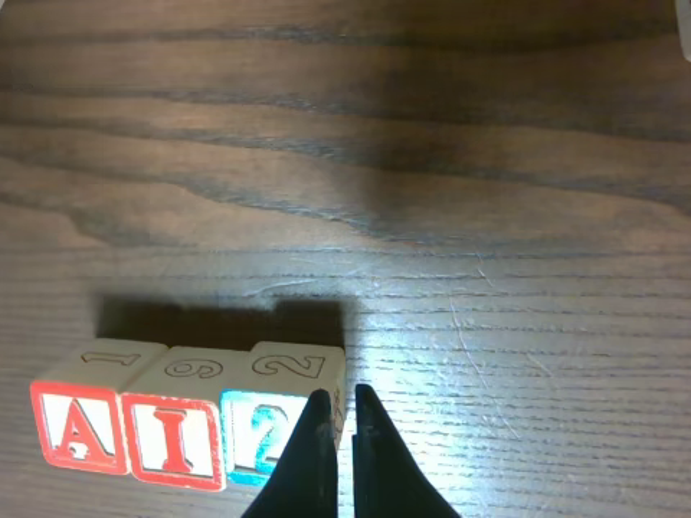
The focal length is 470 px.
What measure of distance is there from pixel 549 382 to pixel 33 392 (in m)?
0.152

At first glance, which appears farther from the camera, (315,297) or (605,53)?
(315,297)

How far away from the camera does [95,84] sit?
137 mm

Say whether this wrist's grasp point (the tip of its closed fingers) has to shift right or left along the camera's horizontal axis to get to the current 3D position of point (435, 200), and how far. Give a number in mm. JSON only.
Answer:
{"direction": "right", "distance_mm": 29}

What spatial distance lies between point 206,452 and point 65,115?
0.110 metres

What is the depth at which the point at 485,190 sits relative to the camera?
129 mm

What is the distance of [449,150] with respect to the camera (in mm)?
127

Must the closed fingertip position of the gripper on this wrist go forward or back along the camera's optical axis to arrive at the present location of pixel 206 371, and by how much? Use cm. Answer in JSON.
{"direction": "forward", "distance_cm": 4.2}

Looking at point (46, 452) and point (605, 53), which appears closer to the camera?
point (605, 53)

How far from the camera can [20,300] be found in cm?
16.2

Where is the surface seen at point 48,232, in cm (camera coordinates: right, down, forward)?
(-10.0, -0.9, 15.3)

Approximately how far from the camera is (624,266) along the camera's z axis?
129 mm

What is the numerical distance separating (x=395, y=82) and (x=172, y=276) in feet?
0.299

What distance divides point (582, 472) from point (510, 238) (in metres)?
0.078

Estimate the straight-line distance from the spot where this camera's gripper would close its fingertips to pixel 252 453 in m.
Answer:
0.042

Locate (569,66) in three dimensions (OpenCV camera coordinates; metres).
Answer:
(0.056, -0.048, 0.118)

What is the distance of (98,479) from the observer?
0.178 meters

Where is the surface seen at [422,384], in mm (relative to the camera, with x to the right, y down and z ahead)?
(24, 39, 147)

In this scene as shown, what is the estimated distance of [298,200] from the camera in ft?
0.450

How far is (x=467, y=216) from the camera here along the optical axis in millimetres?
131

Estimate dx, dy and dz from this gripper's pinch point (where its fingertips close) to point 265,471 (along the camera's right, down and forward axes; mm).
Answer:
(-18, 23, 31)

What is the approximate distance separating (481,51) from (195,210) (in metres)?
0.093

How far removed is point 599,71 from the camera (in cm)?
11.7

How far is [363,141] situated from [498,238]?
0.152ft
